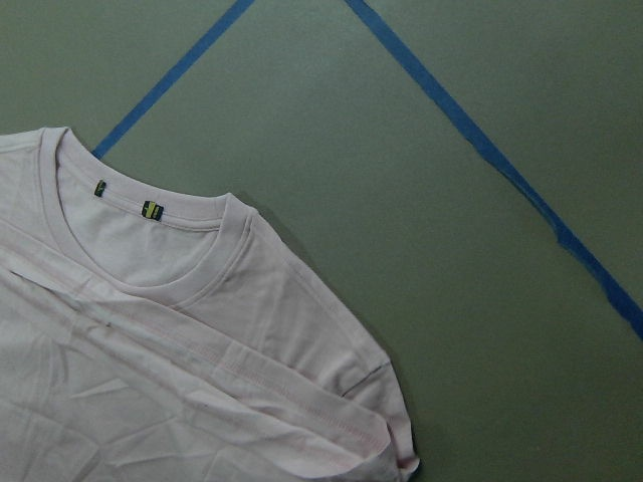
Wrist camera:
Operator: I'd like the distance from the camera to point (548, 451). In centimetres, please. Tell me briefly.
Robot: Looks like 26.7 centimeters.
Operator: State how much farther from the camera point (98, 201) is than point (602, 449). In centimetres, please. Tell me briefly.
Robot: Roughly 10.1 centimeters farther from the camera.
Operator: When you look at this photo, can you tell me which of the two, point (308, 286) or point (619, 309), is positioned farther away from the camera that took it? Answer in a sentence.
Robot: Point (308, 286) is more distant.
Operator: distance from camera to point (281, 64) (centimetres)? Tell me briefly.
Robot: Roughly 31.9 centimeters from the viewpoint.
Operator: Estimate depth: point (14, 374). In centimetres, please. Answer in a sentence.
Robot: It's 38.0 centimeters away.
